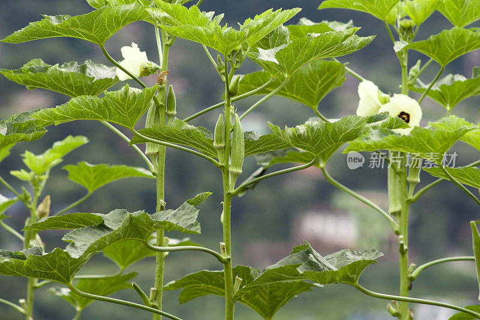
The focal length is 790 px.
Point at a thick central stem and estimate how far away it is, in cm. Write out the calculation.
Location: (403, 205)
Edge pixels: (403, 319), (405, 50)
Apparent size = √((405 − 403)² + (319 − 50)²) = 269 px
Physical size ≈ 53.7 cm
Distance from the camera = focal length × physical size / apparent size = 790 × 53.7 / 269 = 157.7 cm
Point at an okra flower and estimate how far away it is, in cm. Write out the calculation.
Location: (135, 63)
Edge pixels: (123, 59), (159, 69)
Apparent size = √((159 − 123)² + (69 − 59)²) = 37 px
Physical size ≈ 6.7 cm
Distance from the camera = focal length × physical size / apparent size = 790 × 6.7 / 37 = 143.1 cm
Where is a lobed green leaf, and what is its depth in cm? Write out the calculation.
Location: (250, 299)
Edge pixels: (167, 283), (316, 286)
Apparent size = √((316 − 167)² + (286 − 283)²) = 149 px
Physical size ≈ 27.7 cm
Distance from the camera = focal length × physical size / apparent size = 790 × 27.7 / 149 = 146.9 cm
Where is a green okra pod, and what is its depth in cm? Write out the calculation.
Location: (236, 152)
Edge pixels: (232, 189), (237, 114)
Apparent size = √((237 − 232)² + (189 − 114)²) = 75 px
Physical size ≈ 12.0 cm
Distance from the camera = focal length × physical size / apparent size = 790 × 12.0 / 75 = 126.4 cm
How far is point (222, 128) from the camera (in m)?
1.280
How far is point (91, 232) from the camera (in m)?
1.207
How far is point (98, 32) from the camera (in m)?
1.305
